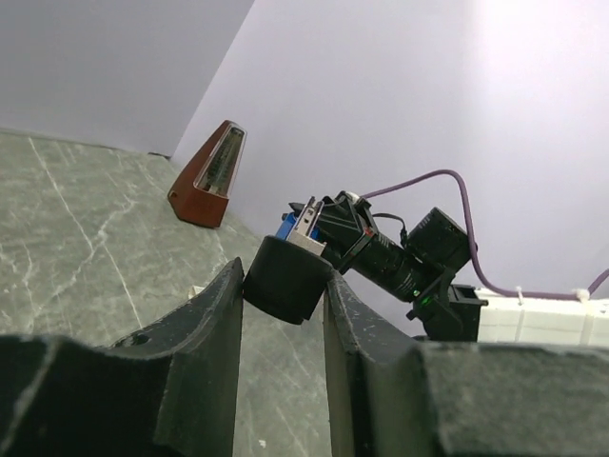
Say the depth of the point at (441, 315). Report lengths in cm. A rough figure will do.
Around 44 centimeters.
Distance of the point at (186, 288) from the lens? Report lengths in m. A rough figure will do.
The depth is 0.54 meters.
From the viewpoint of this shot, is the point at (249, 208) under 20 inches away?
no
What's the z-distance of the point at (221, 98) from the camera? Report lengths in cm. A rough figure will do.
The depth is 92 centimeters.
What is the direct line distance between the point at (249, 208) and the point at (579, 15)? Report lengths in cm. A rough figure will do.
Around 73 centimeters, point to point.
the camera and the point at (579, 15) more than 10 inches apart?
yes
